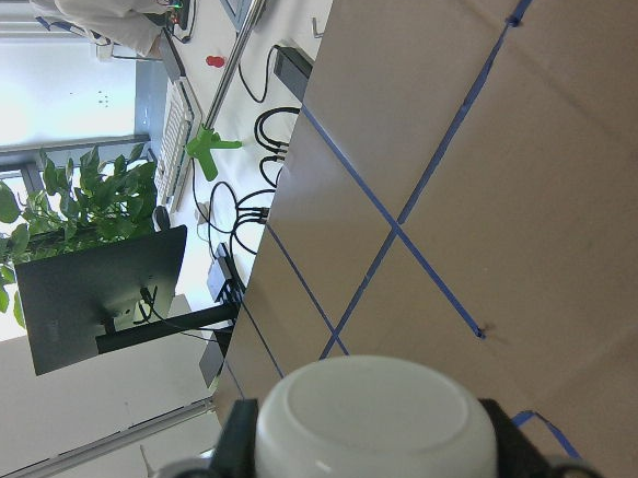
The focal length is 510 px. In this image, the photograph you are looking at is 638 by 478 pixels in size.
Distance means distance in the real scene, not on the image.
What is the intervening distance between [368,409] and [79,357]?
124.8 centimetres

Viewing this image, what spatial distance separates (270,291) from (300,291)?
10.9 centimetres

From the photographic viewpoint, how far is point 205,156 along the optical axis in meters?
1.03

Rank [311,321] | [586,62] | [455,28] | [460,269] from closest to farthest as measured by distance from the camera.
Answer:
[586,62], [455,28], [460,269], [311,321]

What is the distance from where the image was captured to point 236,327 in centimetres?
110.3

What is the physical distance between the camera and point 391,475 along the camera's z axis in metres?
0.11

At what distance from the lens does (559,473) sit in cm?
10.7

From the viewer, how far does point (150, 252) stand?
104.0 cm

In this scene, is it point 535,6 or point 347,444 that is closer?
point 347,444

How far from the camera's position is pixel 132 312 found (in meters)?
1.17

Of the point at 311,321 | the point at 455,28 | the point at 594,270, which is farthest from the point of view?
the point at 311,321

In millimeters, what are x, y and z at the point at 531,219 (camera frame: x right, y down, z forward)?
(186, -17, 443)

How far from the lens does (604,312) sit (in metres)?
0.41

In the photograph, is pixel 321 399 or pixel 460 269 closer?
pixel 321 399

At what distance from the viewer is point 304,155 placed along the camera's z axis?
734 mm

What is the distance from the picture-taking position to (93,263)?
3.188 ft

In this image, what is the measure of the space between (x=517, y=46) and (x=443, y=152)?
4.90 inches

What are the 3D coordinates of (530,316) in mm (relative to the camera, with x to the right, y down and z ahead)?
(194, 72, 466)

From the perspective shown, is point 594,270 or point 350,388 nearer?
point 350,388

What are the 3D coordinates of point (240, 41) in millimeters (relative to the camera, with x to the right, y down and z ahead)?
(-131, -330, 850)

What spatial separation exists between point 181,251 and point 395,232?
631 millimetres

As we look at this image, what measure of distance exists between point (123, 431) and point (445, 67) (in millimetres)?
1207

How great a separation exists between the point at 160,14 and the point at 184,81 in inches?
14.45
